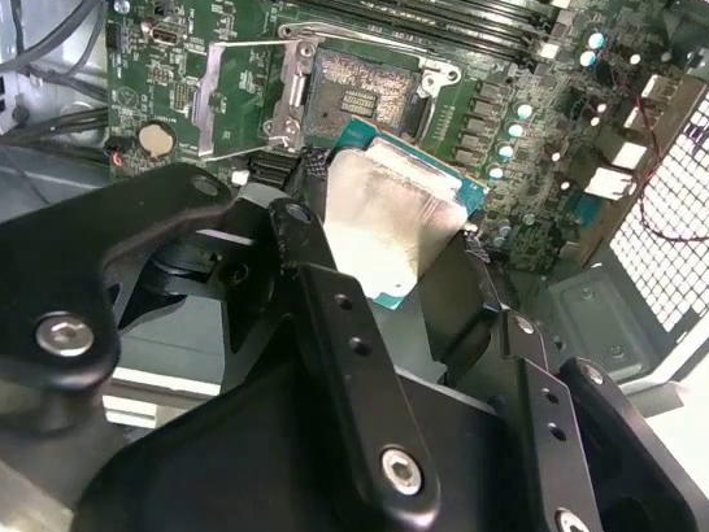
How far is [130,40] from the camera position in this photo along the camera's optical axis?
0.905ft

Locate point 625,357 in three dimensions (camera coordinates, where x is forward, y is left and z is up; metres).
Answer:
(0.253, -0.132, -0.045)

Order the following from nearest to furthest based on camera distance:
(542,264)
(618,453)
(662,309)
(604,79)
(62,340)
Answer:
(62,340) → (618,453) → (662,309) → (604,79) → (542,264)

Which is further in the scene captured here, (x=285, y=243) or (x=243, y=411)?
(x=285, y=243)

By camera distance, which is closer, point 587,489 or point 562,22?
point 587,489

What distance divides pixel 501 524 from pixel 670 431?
0.698 feet

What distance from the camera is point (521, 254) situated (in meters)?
0.359

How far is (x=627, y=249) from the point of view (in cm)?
29.0

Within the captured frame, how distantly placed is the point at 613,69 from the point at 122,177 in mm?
298

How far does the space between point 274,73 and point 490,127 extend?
0.129 meters

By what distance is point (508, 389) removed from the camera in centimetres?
9.5

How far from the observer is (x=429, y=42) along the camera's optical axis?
272 mm

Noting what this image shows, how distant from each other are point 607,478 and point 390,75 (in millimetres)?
235

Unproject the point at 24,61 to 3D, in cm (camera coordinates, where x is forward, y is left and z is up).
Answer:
(22.0, 14.6, 9.0)

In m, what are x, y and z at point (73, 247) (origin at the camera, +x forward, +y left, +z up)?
(0.072, 0.040, 0.003)

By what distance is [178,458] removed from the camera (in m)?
0.058

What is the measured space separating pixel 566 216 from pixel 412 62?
0.146 meters

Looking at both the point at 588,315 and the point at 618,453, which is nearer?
the point at 618,453

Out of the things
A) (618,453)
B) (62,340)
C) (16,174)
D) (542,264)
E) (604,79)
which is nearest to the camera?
(62,340)

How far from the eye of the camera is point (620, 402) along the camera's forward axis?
0.105 m

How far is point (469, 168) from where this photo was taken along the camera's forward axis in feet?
1.042

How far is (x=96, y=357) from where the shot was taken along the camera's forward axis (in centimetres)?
6.1
